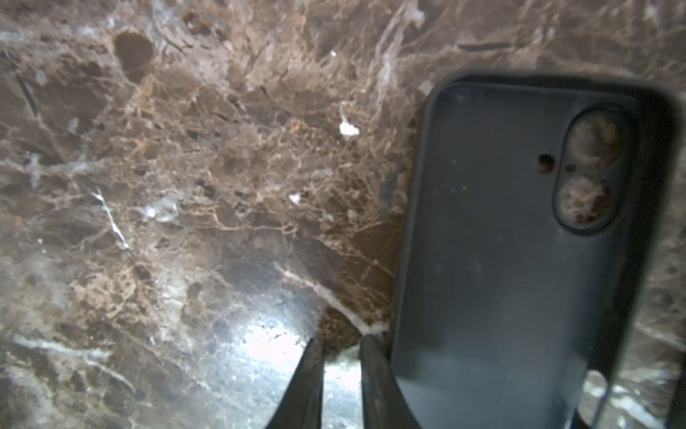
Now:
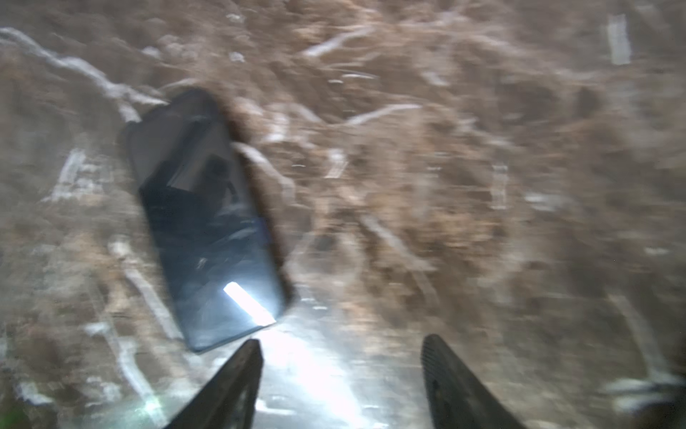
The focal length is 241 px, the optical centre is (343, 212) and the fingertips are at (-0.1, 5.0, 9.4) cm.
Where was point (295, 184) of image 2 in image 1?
out of view
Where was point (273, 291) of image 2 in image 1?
out of view
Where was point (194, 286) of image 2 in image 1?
out of view
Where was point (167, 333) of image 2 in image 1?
out of view
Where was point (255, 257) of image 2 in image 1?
out of view
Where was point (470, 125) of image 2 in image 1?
[38, 165]
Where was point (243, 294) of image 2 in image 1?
out of view
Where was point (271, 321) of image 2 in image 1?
out of view
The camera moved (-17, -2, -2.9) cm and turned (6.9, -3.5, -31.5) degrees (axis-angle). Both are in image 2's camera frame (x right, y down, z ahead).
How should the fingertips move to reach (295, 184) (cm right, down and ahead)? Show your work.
Match in image 1: out of view, so can't triangulate
Depth ≈ 15.5 cm
Right of the camera = (x - centre x) × depth / focal length = (295 - 343) × 15.5 / 241 = -3.1 cm
Down from the camera = (y - centre y) × depth / focal length = (184 - 212) × 15.5 / 241 = -1.8 cm
From the fingertips = (right, down, depth) - fingertips = (-3.1, -1.8, 15.5) - (-0.1, 5.0, 9.4) = (-3.0, -6.8, 6.1) cm
Between the fingers? no
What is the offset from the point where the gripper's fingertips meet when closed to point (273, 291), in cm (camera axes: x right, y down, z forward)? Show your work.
Match in image 1: out of view, so can't triangulate
Depth ≈ 14.3 cm
Right of the camera ≈ -4.1 cm
Down from the camera ≈ 4.4 cm
From the fingertips = (right, down, depth) - fingertips = (-4.1, 4.4, 14.3) - (-0.1, 5.0, 9.4) = (-4.0, -0.6, 4.9) cm
Between the fingers? no
